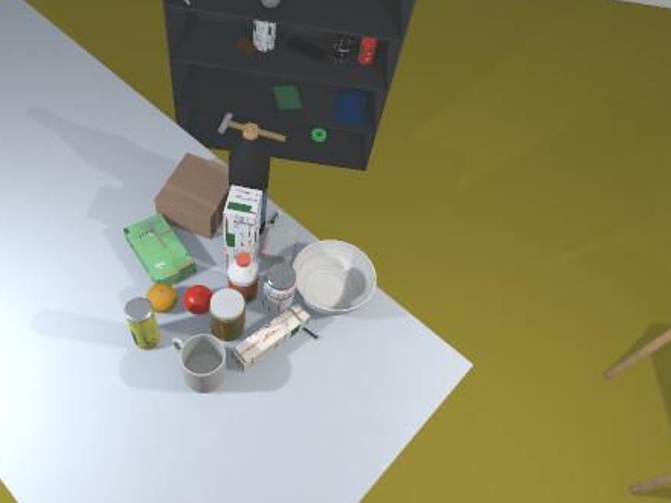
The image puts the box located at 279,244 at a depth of 1270 mm.
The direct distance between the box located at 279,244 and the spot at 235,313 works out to 261 mm.
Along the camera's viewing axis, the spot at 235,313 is 1058 mm out.
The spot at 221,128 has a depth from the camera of 2305 mm.
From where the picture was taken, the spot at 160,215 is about 1250 mm away.
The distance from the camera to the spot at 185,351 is 1038 mm.
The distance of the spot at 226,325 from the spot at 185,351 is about 95 mm.
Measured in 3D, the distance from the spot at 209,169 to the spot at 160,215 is 163 mm.
